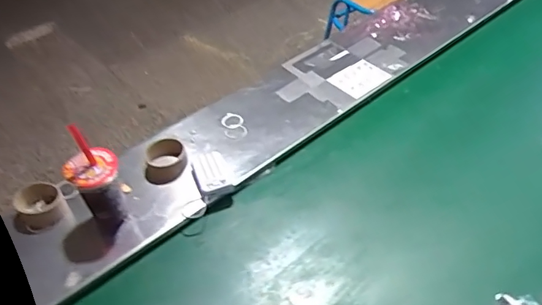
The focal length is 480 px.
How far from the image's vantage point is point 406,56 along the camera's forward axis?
1262 millimetres

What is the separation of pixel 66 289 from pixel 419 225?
63.9 centimetres

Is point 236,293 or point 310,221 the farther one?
point 310,221

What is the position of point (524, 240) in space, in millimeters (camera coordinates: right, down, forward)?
(487, 170, 918)

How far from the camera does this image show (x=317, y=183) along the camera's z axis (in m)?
0.98

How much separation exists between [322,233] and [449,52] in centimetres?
68.5

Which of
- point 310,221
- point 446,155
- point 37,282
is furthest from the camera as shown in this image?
point 446,155

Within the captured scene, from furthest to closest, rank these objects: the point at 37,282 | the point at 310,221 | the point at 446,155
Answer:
the point at 446,155 → the point at 310,221 → the point at 37,282

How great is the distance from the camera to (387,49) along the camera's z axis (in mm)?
1269

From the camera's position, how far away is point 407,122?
107.9 cm

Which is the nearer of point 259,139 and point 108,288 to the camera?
point 108,288

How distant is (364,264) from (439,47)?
719 millimetres

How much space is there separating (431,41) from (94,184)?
3.134ft

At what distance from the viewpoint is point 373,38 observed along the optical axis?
1292mm

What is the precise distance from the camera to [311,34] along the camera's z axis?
2706 millimetres

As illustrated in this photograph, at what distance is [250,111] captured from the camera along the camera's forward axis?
110.8cm

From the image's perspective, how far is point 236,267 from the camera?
855 mm

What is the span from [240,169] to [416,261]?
1.250 ft

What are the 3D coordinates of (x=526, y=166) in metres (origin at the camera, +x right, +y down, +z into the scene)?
(0.534, 0.029, 0.998)

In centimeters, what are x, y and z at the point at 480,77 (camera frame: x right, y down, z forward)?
(53.2, -19.0, 121.0)

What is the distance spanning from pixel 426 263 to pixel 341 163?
0.27m

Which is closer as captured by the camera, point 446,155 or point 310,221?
point 310,221

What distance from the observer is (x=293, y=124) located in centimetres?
106.5
